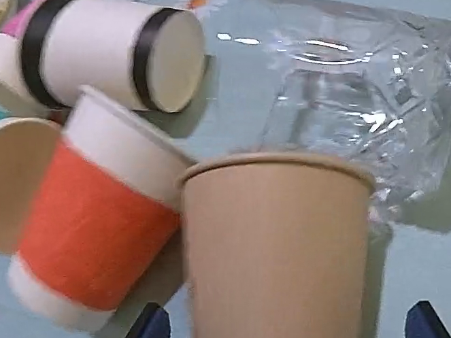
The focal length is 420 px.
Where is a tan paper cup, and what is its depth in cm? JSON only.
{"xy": [275, 228], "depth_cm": 11.7}
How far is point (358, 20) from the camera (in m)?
0.133
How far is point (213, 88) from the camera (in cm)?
22.3
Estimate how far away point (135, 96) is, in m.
0.191
